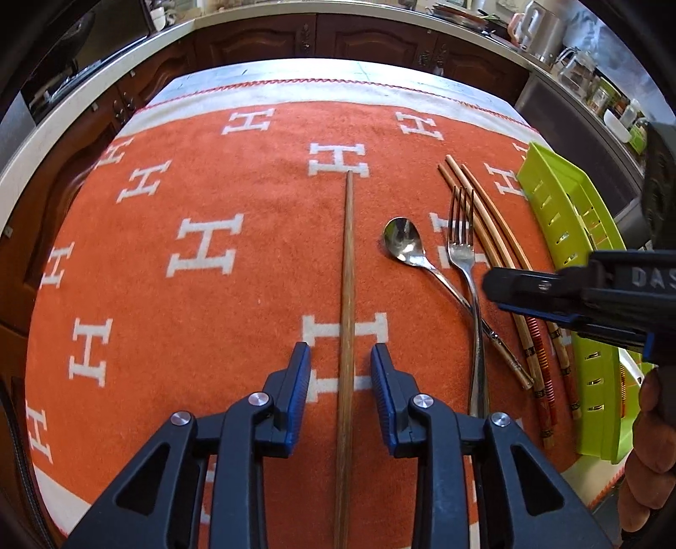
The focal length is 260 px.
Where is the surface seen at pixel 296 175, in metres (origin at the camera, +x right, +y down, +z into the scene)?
(-0.030, -0.082, 0.178)

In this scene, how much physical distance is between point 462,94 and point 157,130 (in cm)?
45.1

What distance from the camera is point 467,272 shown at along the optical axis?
0.504ft

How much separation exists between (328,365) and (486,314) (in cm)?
10.4

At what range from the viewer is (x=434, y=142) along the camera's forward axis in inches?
8.48

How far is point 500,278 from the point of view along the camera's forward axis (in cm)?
11.7

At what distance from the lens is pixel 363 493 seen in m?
0.100

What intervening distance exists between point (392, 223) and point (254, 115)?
0.618 feet

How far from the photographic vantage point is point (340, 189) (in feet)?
0.573

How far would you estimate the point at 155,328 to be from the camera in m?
0.124

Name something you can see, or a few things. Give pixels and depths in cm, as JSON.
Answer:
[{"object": "long dark wooden chopstick", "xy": [347, 295], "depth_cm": 14.2}, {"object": "lime-green plastic utensil tray", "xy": [549, 198], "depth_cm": 16.9}, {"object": "small steel spoon", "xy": [402, 243], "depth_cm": 15.2}, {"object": "steel fork", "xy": [462, 249], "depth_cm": 16.2}]

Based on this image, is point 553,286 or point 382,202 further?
point 382,202

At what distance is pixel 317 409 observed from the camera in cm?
11.7

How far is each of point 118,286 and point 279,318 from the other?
0.391 feet

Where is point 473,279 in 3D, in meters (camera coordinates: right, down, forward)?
(0.088, -0.004, 0.152)

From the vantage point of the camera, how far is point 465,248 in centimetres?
16.2

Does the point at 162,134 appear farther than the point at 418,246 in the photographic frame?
Yes

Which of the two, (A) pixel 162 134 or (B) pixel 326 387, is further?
(A) pixel 162 134
